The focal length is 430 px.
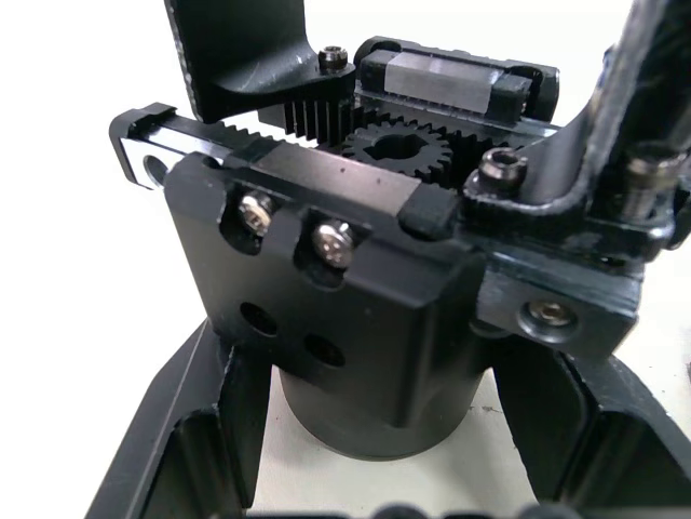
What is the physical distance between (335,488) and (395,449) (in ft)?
0.048

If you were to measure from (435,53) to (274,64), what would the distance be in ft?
0.091

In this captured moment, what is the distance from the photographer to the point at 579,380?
61 mm

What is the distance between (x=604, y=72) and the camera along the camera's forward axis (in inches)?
1.51

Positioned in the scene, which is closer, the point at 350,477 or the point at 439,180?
the point at 439,180

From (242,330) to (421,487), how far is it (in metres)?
0.052

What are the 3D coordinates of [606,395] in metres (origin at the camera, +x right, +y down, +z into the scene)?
(0.036, 0.019, 0.058)

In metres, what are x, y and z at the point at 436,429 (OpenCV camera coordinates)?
(0.017, 0.033, 0.082)

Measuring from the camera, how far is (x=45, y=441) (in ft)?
0.296

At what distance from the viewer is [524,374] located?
7.2 centimetres

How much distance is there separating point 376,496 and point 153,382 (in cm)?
5.1

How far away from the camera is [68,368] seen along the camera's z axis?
0.101 meters

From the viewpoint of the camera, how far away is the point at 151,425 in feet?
0.185

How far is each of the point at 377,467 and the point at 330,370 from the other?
0.042 m

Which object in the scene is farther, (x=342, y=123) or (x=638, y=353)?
(x=638, y=353)

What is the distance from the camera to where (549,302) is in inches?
1.90

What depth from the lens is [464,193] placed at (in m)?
0.052

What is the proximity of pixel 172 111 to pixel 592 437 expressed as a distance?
7.9 cm

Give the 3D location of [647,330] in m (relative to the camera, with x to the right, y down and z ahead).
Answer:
(0.077, 0.018, 0.107)

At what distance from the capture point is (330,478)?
0.087 meters

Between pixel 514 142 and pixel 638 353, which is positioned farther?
pixel 638 353
